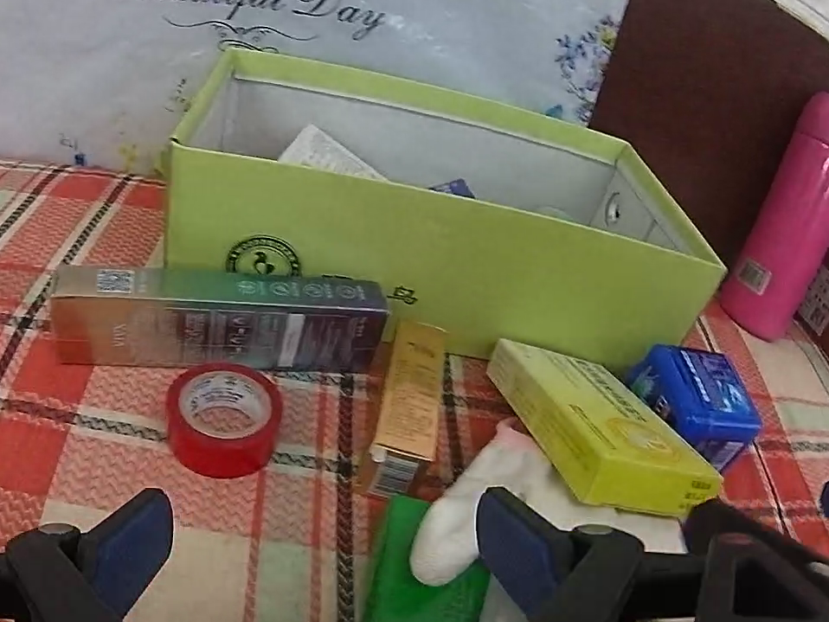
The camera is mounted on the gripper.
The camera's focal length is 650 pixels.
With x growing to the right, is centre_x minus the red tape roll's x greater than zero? Yes
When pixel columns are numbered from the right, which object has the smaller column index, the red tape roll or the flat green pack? The flat green pack
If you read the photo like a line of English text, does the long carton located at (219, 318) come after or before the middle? Before
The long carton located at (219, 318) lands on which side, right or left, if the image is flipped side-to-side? Right
